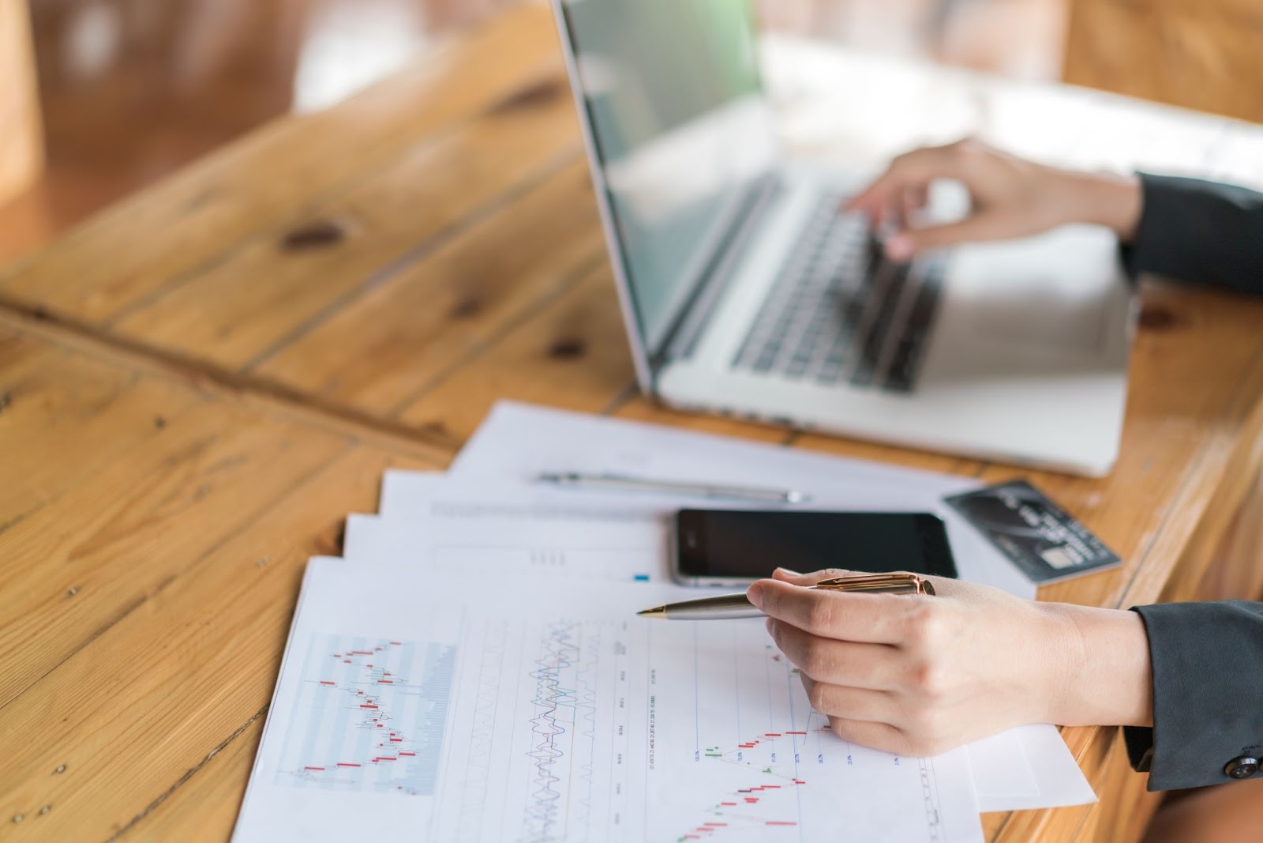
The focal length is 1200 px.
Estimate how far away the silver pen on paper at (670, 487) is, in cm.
85.5
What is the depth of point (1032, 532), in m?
0.82
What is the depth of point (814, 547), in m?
0.80
